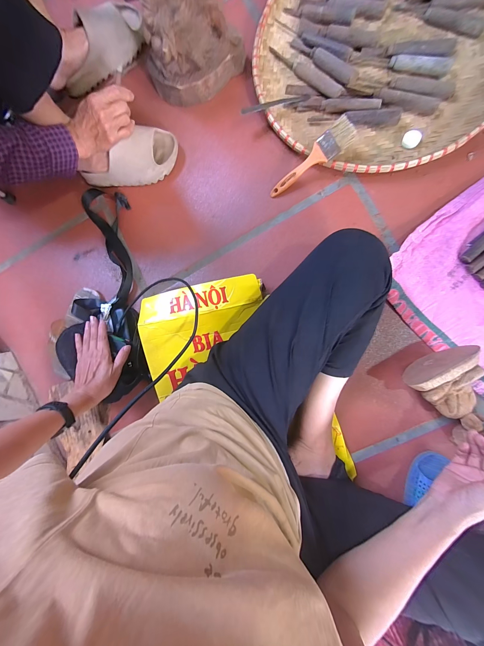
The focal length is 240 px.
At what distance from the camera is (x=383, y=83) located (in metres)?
0.48

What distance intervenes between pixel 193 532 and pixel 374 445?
0.45 meters

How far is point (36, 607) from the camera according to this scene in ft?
0.36

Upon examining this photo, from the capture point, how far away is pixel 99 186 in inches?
22.89

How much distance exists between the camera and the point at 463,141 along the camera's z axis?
0.44 m

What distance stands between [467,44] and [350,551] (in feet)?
3.03

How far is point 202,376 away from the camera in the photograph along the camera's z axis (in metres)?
0.43

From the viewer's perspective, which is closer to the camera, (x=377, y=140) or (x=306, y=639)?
(x=306, y=639)

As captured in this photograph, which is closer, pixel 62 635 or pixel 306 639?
pixel 62 635

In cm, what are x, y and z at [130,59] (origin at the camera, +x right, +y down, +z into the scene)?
(-26.3, -62.2, 57.7)

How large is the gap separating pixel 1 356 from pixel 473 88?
45.56 inches

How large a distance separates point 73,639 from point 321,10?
0.89 m

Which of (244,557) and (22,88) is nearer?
(244,557)

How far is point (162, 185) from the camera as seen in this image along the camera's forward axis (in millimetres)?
572

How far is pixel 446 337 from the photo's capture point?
1.529ft

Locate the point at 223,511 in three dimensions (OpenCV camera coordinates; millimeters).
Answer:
(-15, 154, 200)

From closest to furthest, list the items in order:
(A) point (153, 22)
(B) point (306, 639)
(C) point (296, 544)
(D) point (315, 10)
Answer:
(B) point (306, 639) → (C) point (296, 544) → (A) point (153, 22) → (D) point (315, 10)

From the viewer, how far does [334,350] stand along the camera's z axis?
1.298ft

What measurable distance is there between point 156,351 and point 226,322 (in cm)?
15.9

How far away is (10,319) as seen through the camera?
24.48 inches

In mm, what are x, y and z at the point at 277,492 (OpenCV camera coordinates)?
(48, 228, 329)

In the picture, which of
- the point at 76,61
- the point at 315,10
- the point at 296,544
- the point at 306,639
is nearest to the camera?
the point at 306,639

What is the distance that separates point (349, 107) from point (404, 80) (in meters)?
0.11
